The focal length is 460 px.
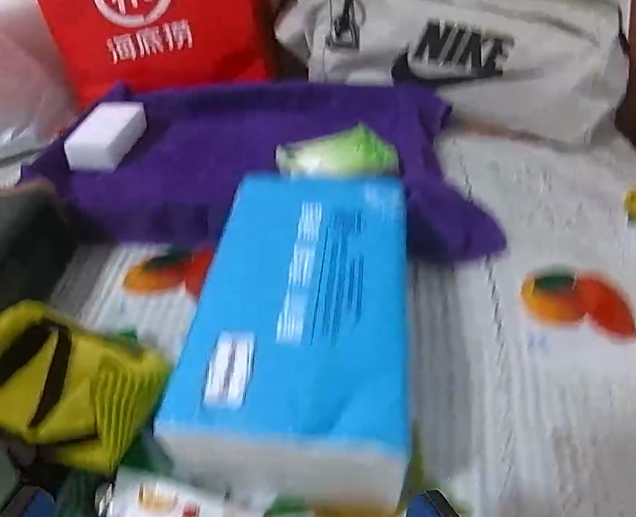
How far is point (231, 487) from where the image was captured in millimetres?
169

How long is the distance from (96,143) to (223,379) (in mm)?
313

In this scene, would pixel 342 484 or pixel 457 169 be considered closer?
pixel 342 484

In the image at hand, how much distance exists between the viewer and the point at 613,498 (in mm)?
159

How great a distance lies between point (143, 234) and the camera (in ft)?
0.98

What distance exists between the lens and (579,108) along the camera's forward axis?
14.99 inches

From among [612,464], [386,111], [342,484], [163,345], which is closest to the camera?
[342,484]

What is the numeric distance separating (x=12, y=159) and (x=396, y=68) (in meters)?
0.45

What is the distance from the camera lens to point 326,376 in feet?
0.49

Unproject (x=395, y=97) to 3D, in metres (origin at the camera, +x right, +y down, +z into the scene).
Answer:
(0.073, -0.148, 0.396)

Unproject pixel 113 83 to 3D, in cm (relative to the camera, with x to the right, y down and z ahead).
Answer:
(-21.8, -21.2, 46.3)

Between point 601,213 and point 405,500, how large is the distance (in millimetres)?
287

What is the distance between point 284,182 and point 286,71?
1.041ft

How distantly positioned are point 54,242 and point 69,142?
0.15 meters

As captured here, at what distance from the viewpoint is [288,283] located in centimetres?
18.2

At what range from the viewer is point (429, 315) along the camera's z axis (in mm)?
244

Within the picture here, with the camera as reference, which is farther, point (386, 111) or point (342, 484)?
point (386, 111)

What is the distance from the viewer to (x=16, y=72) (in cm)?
41.6

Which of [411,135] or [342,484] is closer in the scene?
[342,484]

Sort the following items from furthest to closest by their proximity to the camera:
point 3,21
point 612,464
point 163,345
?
point 3,21
point 163,345
point 612,464

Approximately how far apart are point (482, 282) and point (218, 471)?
0.18m

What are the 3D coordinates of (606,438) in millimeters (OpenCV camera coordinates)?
(149, 76, 183)

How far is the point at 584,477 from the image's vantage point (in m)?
0.17
